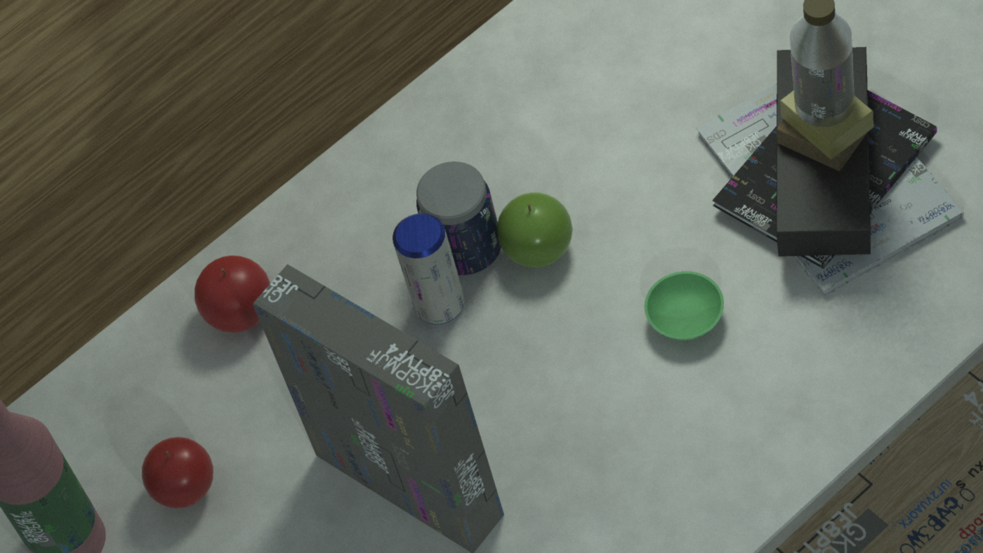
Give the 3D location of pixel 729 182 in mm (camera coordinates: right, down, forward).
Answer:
(246, -97, 2643)

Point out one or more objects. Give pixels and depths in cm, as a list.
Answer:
- bottle (822, 64): 245.6 cm
- bowl (684, 305): 259.3 cm

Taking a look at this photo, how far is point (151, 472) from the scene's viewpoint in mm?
2512

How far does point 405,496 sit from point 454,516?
0.072m

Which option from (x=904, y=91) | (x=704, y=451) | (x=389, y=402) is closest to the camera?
(x=389, y=402)

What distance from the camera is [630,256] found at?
263.9 centimetres

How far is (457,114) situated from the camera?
2.769 meters

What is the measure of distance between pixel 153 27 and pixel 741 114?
72.0 cm

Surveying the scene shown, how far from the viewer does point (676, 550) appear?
2451 mm

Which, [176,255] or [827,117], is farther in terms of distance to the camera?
[176,255]

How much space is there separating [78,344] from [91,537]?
2.481 feet

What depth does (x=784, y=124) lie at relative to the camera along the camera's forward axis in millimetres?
2585

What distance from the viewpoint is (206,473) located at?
2522mm

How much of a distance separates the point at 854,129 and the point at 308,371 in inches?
23.85

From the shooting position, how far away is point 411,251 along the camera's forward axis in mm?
2518

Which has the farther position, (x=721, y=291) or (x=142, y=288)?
(x=142, y=288)

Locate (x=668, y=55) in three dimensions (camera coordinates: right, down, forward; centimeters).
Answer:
(19.2, -23.9, 277.1)

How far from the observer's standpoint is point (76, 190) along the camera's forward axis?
10.015 feet
